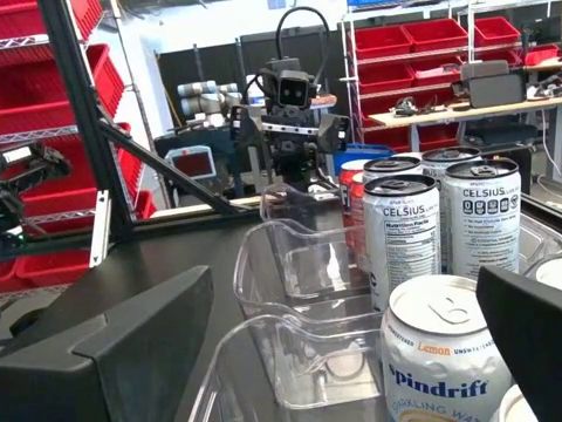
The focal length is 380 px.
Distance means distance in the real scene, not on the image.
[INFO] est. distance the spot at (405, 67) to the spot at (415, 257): 345 cm
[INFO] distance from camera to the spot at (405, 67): 330 cm
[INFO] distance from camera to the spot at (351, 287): 46 cm
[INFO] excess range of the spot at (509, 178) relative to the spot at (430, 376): 10 cm
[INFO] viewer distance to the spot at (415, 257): 28 cm
